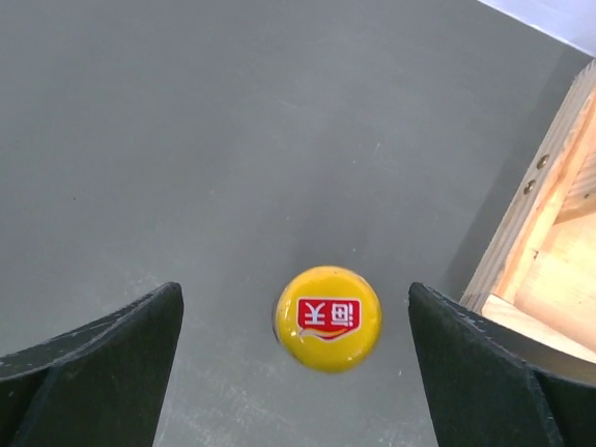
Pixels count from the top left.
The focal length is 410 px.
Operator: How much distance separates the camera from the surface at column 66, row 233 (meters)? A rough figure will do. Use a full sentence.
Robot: The surface at column 66, row 233 lies at roughly 0.33 m from the camera.
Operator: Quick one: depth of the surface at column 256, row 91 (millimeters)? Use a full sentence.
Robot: The distance between the lens and the surface at column 256, row 91 is 350 mm.
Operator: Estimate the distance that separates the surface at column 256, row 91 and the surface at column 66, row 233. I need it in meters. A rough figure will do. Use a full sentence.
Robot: The segment joining the surface at column 256, row 91 and the surface at column 66, row 233 has a length of 0.19 m.
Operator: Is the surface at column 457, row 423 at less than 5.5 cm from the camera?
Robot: Nope.
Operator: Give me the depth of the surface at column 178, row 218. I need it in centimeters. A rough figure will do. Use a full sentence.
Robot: From the lens, the surface at column 178, row 218 is about 33 cm away.
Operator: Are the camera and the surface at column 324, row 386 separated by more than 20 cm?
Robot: Yep.
